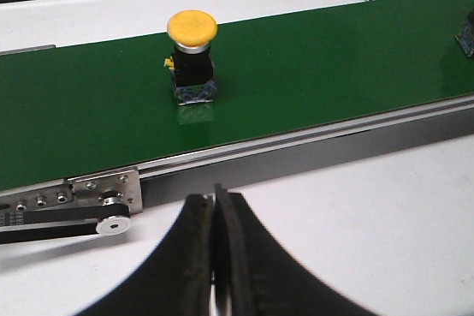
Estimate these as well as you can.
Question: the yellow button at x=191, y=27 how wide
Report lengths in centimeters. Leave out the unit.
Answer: 3.7

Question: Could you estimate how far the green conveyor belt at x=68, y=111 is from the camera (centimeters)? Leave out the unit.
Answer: 35.9

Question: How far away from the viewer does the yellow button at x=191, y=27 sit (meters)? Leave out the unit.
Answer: 0.323

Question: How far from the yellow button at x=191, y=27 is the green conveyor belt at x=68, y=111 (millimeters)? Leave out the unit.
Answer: 129

